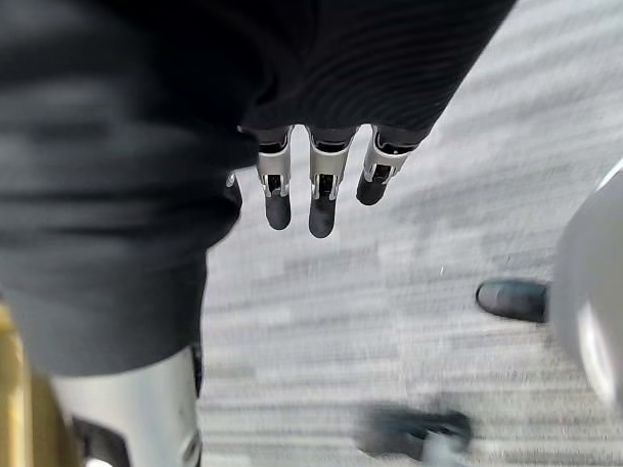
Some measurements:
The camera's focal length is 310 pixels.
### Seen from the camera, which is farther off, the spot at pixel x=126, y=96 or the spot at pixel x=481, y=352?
the spot at pixel x=481, y=352

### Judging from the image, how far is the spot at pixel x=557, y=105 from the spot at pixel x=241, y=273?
672 millimeters

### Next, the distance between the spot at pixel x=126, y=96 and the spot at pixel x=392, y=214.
585 millimeters

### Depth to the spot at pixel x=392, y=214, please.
597 millimeters

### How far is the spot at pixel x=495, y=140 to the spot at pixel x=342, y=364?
492 millimeters

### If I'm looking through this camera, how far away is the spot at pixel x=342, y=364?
589 millimeters

